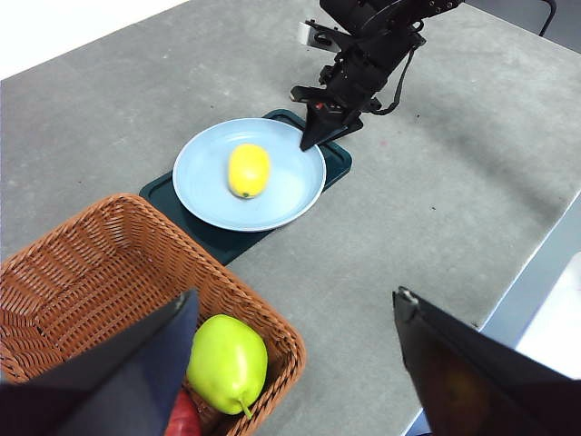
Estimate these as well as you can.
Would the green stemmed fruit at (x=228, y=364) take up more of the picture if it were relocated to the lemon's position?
no
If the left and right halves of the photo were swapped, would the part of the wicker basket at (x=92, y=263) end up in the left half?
no
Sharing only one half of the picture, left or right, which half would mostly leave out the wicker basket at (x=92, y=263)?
right
